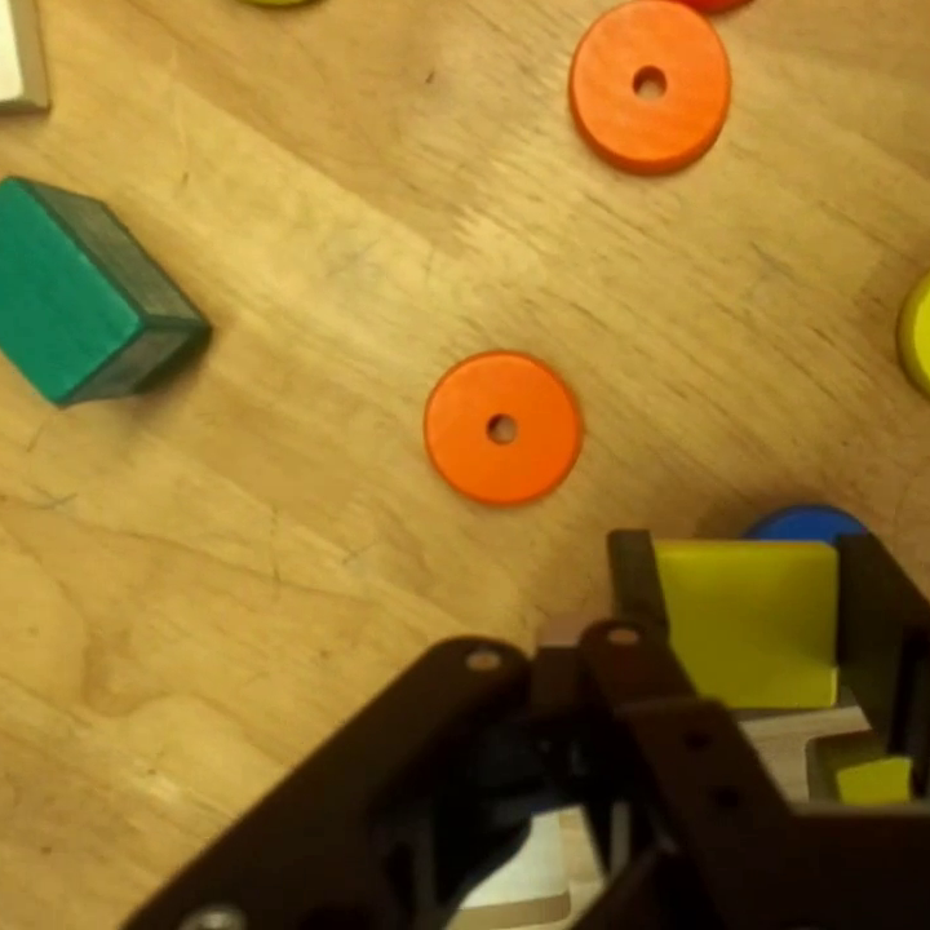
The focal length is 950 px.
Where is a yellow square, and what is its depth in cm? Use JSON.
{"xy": [745, 625], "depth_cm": 16.3}
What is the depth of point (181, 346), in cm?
22.9
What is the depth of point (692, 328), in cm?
22.9
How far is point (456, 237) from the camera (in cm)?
22.6
